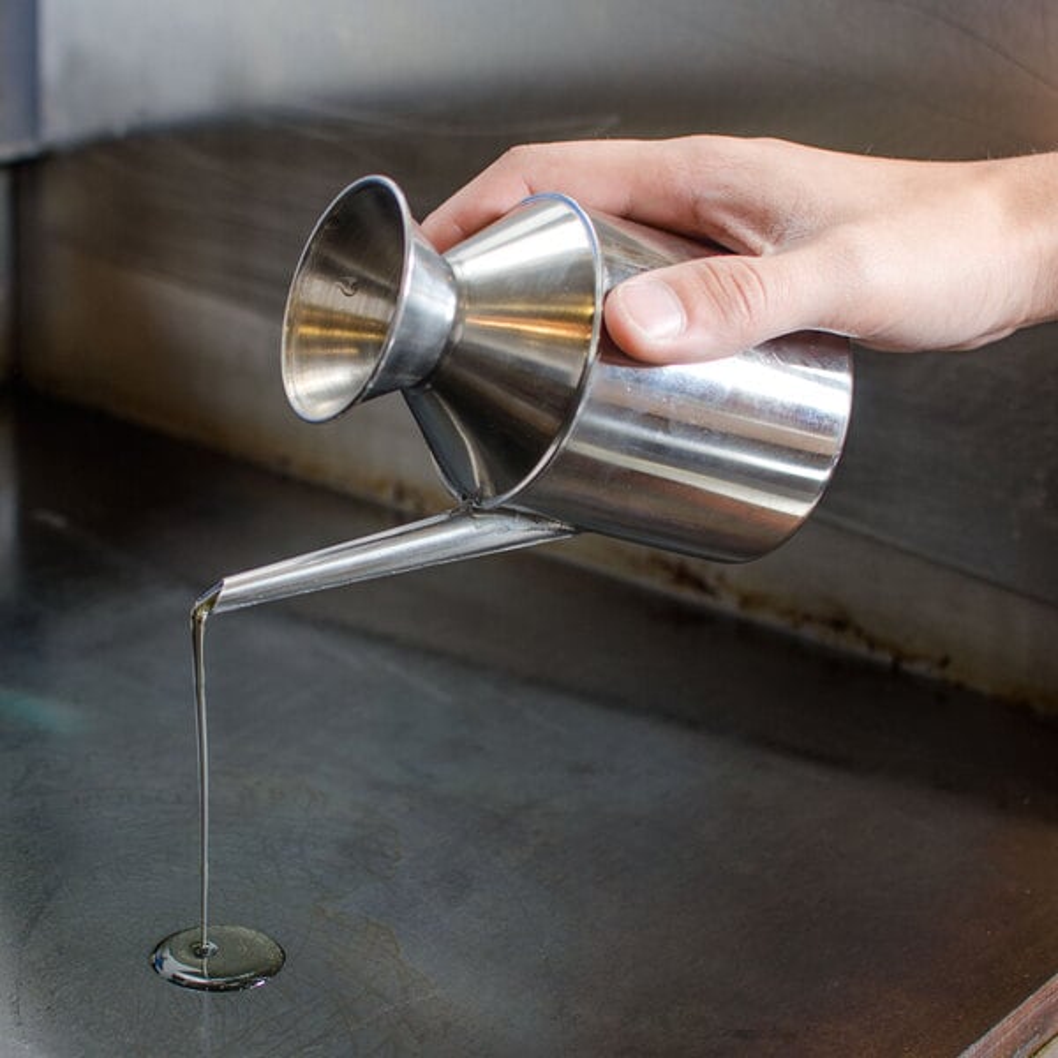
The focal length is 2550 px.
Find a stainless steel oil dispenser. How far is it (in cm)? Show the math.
Position in the image: (542, 394)
Edges: (288, 335), (833, 462)
Size in the image = √((833 - 288)² + (462 - 335)²) = 560 px
Real size ≈ 13.8 cm
Distance from the camera = focal length · real size / size in the image = 2550 · 13.8 / 560 = 62.8 cm
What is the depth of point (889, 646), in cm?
89.2
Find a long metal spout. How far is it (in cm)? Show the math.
Position in the image: (387, 556)
Edges: (207, 595), (570, 528)
Size in the image = √((570 - 207)² + (595 - 528)²) = 369 px
Real size ≈ 9.3 cm
Distance from the camera = focal length · real size / size in the image = 2550 · 9.3 / 369 = 64.3 cm
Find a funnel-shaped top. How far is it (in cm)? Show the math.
Position in the image: (364, 304)
Edges: (332, 417), (395, 186)
Size in the image = √((395 - 332)² + (417 - 186)²) = 239 px
Real size ≈ 5.9 cm
Distance from the camera = focal length · real size / size in the image = 2550 · 5.9 / 239 = 62.9 cm
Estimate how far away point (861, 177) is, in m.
0.704
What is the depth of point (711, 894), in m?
0.709
